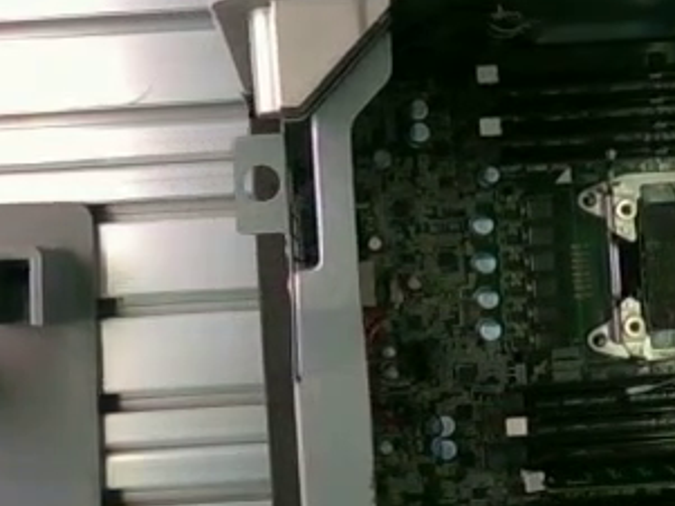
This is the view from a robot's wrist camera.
Q1. Checking: how far is point (364, 455) from my camera right now?
A) 8 inches B) 16 inches
A1. A

Q2. Depth of point (236, 388) from the viewer?
A) 15 inches B) 30 inches C) 21 inches
A2. A

Q3. What's the distance from my viewpoint to point (521, 211)?
A) 8 inches B) 14 inches C) 2 inches D) 4 inches
A3. B

Q4. Which has the larger distance to the camera, point (223, 466) or point (344, 88)?
A) point (344, 88) B) point (223, 466)
A4. B

Q5. What is the distance between point (301, 294) and point (521, 211), measured point to point?
A) 10 inches B) 3 inches C) 4 inches D) 6 inches
A5. D

Q6. Determine whether point (301, 294) or point (436, 104) is closer to the camera.
A) point (301, 294) B) point (436, 104)
A6. A

